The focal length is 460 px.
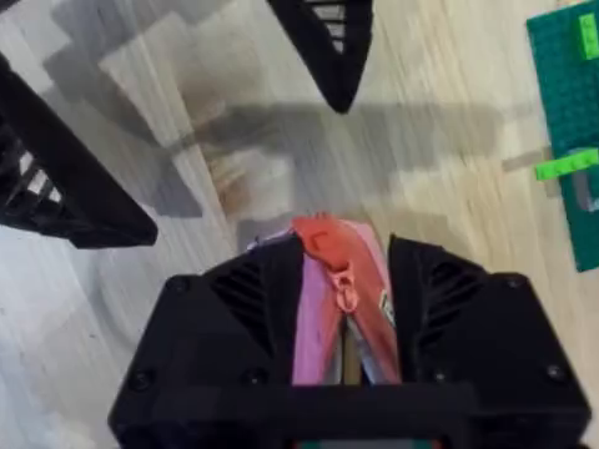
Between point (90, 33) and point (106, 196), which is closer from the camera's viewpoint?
point (106, 196)

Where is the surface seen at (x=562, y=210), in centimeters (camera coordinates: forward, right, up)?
(27.2, 16.4, 0.9)

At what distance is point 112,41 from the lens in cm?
25.3

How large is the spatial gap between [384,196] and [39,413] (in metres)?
0.248

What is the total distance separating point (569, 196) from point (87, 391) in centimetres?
31.9

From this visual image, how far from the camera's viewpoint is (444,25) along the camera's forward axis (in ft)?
0.823

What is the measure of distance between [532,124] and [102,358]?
0.966 feet

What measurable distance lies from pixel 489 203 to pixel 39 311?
27.5 cm

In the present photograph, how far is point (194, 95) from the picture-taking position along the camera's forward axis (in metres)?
0.259

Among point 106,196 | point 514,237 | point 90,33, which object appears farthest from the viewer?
point 514,237

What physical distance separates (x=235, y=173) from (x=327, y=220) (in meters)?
0.074

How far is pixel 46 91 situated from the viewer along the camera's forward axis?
25.8 cm

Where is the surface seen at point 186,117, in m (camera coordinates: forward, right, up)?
(0.261, -0.062, 0.060)

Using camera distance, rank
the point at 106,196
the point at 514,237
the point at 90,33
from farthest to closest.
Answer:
the point at 514,237 > the point at 90,33 > the point at 106,196

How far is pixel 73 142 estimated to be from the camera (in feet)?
0.589

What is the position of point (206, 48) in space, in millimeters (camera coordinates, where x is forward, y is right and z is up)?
(254, -50, 96)

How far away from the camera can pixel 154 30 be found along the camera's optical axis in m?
0.252

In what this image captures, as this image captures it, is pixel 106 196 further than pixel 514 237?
No

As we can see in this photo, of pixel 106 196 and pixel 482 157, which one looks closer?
pixel 106 196

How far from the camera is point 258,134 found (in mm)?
263

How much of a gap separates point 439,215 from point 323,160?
3.08 inches

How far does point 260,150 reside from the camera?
264mm

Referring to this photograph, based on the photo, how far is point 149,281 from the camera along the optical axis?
279 mm
